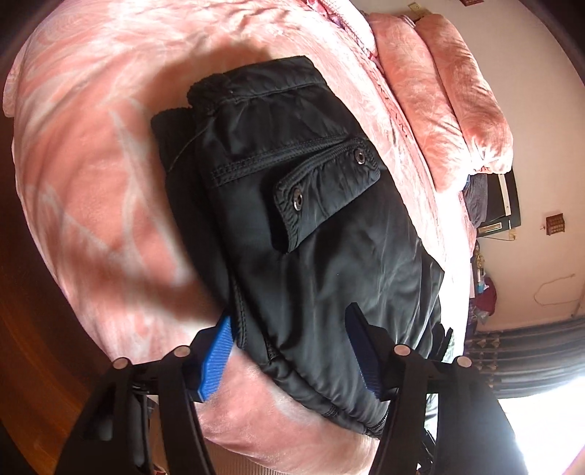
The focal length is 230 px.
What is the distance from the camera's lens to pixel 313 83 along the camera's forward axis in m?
0.144

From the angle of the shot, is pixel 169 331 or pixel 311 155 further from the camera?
pixel 311 155

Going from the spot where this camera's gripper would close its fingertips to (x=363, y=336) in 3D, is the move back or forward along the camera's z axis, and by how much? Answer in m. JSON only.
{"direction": "back", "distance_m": 0.042}

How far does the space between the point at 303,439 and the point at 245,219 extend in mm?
166

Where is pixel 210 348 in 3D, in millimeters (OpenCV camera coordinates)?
(-32, 39, 77)

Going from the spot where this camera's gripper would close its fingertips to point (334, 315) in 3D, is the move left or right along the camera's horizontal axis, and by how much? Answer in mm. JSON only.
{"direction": "right", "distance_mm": 28}

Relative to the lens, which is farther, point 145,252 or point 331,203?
point 331,203

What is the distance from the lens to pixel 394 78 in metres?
0.469

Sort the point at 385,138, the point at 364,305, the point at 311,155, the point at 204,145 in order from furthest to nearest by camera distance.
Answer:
1. the point at 385,138
2. the point at 364,305
3. the point at 311,155
4. the point at 204,145

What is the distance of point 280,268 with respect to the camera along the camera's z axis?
11.9cm

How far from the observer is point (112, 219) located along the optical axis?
0.281ft

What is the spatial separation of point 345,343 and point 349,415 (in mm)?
82

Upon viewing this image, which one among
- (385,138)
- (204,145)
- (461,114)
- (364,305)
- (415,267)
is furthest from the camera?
(461,114)

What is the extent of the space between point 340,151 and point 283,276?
9.9cm

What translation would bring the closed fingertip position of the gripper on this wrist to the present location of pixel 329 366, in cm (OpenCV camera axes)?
(2.5, 4.4, 0.3)

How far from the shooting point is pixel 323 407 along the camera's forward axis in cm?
14.1

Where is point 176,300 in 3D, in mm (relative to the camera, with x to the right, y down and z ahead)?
(-60, 27, 104)

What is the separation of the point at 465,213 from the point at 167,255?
1.770 metres

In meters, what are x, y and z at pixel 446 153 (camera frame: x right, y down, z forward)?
(0.455, -0.280, 0.501)

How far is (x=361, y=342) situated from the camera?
0.296 ft

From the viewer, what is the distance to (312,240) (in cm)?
13.7

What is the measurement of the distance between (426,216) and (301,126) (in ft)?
1.336

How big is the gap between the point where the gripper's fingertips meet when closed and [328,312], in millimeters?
26

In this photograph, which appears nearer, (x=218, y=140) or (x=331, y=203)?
(x=218, y=140)

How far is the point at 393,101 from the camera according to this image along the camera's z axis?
0.470 metres

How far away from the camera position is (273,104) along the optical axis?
0.384 feet

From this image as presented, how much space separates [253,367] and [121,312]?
0.275 ft
